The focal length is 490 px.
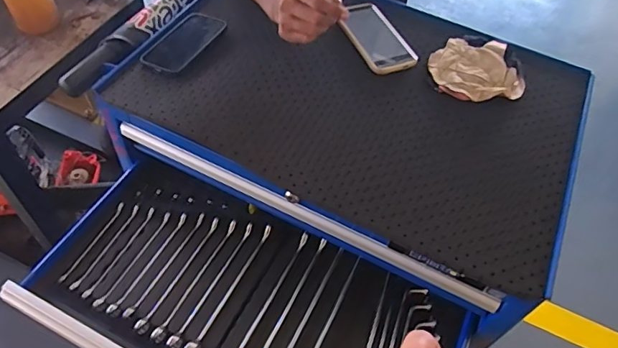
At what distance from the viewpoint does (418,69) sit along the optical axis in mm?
803

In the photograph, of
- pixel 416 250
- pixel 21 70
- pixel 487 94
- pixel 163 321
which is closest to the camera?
pixel 416 250

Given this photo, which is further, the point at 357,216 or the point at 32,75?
the point at 32,75

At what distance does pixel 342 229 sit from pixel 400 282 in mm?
136

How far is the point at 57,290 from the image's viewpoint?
69.4cm

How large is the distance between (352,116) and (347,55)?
13.6 cm

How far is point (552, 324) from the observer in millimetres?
2070

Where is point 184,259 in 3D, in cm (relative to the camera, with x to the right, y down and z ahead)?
(-19.1, 13.0, 74.4)

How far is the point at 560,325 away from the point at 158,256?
1.883 metres

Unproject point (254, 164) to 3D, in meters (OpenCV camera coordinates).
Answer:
(-0.073, -0.013, 0.652)

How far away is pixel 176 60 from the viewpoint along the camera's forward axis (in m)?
0.754

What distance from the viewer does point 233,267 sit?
73.9cm

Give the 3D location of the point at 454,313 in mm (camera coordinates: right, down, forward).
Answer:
(215, 204, 719)

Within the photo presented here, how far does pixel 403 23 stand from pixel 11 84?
747 millimetres

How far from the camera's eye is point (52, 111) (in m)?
2.018

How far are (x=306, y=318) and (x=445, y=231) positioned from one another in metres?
0.234

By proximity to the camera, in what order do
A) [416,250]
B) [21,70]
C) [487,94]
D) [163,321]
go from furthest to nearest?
[21,70]
[487,94]
[163,321]
[416,250]

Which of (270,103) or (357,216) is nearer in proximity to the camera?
(357,216)

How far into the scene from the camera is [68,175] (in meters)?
1.661

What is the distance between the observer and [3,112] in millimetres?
853

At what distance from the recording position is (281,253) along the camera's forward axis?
2.479 ft

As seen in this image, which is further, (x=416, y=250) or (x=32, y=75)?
(x=32, y=75)

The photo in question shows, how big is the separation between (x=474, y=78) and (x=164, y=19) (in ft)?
1.828
